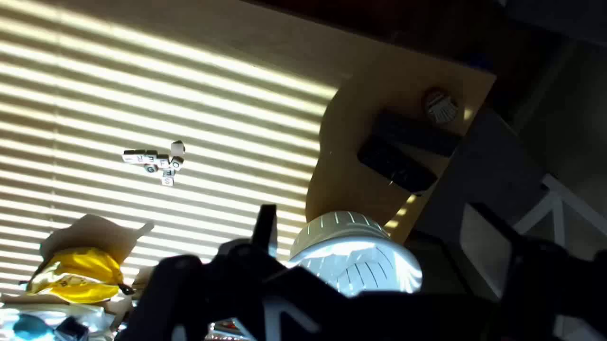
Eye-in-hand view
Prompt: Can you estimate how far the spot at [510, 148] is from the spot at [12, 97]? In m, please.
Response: 1.39m

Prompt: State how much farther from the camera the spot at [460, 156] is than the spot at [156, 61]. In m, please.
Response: 0.72m

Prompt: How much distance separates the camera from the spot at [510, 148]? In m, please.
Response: 1.25m

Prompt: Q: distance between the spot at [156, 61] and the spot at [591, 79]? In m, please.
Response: 1.52m

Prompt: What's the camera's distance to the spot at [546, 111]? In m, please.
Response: 1.50m

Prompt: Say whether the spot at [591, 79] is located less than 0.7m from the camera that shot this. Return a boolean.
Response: false

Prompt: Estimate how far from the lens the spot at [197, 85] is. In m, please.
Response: 0.56m

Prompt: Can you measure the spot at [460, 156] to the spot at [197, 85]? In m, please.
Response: 1.02m

